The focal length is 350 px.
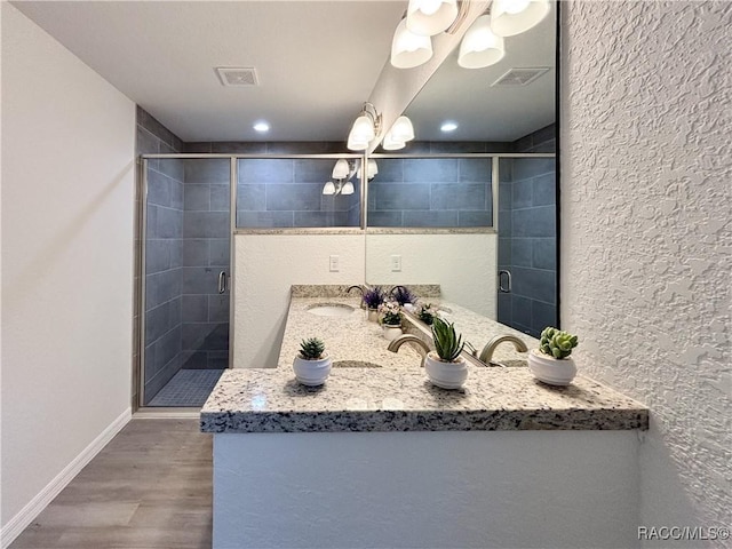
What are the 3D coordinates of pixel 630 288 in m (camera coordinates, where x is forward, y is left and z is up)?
(0.61, -0.47, -0.03)

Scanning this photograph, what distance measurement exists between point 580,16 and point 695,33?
299mm

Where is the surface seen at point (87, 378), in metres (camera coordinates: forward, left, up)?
(2.02, 1.61, -0.60)

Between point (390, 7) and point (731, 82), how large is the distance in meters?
1.39

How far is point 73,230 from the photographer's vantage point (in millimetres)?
1854

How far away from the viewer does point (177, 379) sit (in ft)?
10.5

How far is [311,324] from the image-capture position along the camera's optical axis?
1863mm

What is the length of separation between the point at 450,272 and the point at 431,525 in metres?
1.00

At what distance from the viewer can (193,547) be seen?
1.41 metres

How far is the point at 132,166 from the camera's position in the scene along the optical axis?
8.09 feet

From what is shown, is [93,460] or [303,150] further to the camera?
[303,150]

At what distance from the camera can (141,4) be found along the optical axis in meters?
1.46

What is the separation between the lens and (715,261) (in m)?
0.48

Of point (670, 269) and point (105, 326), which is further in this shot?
point (105, 326)

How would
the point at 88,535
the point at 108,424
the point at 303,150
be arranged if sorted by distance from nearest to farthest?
the point at 88,535 < the point at 108,424 < the point at 303,150

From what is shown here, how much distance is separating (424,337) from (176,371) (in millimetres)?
2854

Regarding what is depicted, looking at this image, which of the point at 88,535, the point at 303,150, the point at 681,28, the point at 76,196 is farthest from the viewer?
the point at 303,150

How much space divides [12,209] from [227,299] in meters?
1.99

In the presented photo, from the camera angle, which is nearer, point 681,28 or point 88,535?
point 681,28

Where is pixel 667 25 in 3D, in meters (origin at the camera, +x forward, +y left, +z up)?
(0.54, -0.47, 0.39)

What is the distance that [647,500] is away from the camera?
1.96 feet

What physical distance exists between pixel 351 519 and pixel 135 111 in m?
2.97

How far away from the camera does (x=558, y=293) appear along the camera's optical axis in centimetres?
81
